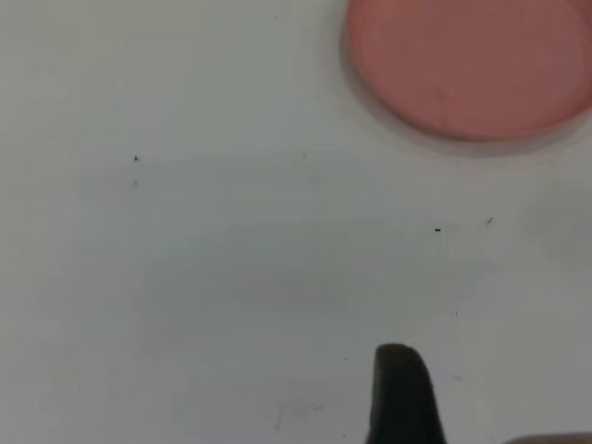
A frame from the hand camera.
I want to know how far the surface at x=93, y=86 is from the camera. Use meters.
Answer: 0.519 meters
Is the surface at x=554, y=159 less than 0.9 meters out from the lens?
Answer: yes
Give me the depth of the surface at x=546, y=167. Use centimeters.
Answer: 49.0 centimeters
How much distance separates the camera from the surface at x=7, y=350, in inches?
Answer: 16.9 inches
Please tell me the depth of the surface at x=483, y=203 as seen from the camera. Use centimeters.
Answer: 47.7 centimeters
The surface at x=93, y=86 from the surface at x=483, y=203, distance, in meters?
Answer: 0.288 meters
